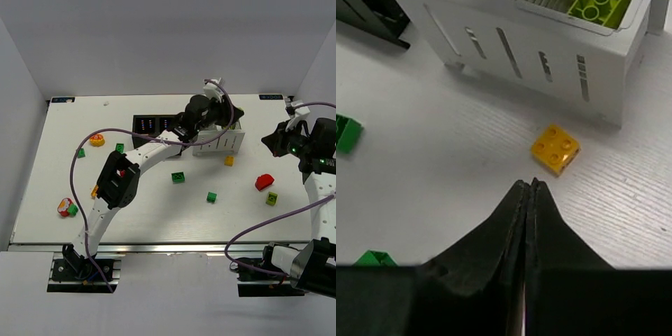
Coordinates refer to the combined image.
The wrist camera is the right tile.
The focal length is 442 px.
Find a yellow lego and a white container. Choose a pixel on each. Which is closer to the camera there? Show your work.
Yellow lego: pixel (557, 148), depth ≈ 37.6 cm
White container: pixel (561, 63), depth ≈ 32.1 cm
Compare the depths: 32.1 < 37.6
Closer: white container
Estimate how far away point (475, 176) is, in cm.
39.9
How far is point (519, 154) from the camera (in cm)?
40.0
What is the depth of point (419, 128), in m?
0.422
